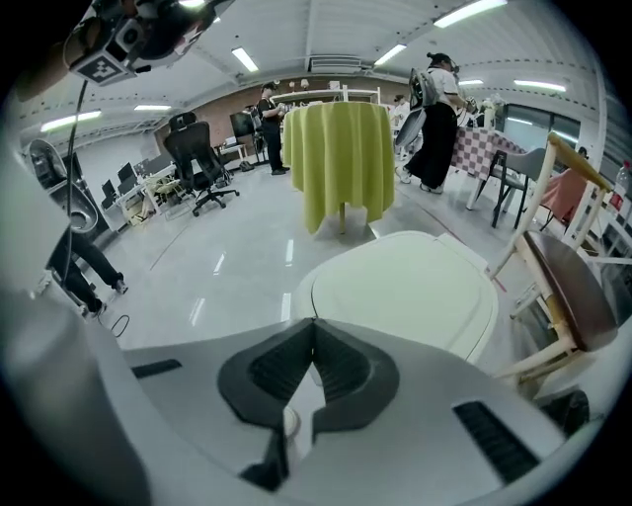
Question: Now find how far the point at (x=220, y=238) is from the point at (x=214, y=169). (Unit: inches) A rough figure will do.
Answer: 38 inches.

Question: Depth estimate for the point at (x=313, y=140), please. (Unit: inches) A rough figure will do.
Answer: 25 inches.

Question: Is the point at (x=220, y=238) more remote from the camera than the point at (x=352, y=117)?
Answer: Yes.

